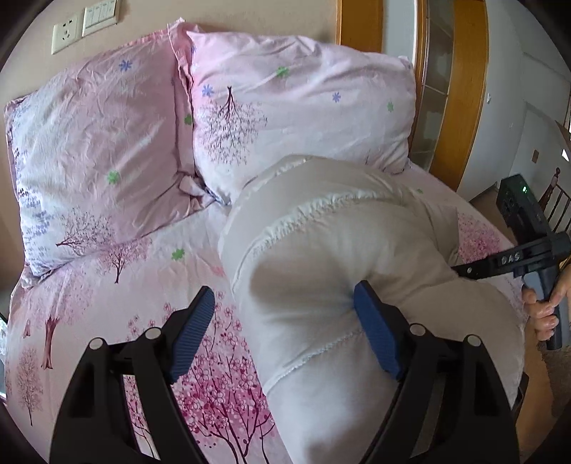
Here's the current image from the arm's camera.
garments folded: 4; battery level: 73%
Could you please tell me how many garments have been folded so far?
So far, 4 garments have been folded.
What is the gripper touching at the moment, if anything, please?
The black gripper fingers are touching a pale, padded garment.
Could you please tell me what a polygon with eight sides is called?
A polygon with eight sides is called an octagon.
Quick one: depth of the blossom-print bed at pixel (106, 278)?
0.260 m.
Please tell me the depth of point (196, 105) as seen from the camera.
0.311 m.
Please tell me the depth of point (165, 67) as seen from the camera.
0.256 m.
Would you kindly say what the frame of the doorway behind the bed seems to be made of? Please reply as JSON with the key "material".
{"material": "wood"}
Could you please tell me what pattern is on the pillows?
Small trees and scattered blossoms
